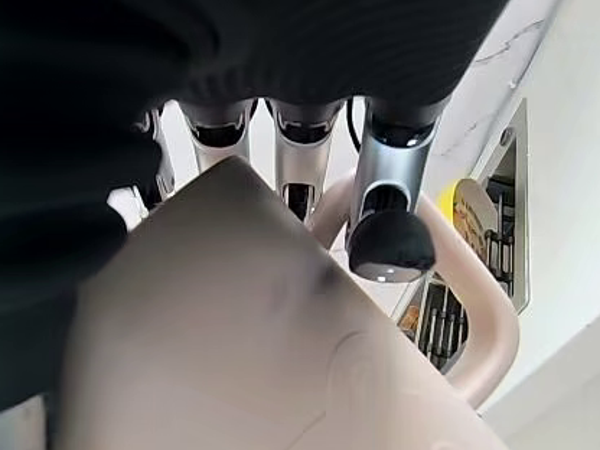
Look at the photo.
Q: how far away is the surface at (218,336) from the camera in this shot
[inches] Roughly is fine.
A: 3 in
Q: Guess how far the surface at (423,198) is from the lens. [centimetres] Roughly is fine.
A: 13 cm
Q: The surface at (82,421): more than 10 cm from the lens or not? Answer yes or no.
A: no
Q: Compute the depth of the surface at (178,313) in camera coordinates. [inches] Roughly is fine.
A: 3 in
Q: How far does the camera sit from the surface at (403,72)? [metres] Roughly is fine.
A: 0.08 m
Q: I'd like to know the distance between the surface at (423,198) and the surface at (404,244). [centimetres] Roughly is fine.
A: 3 cm
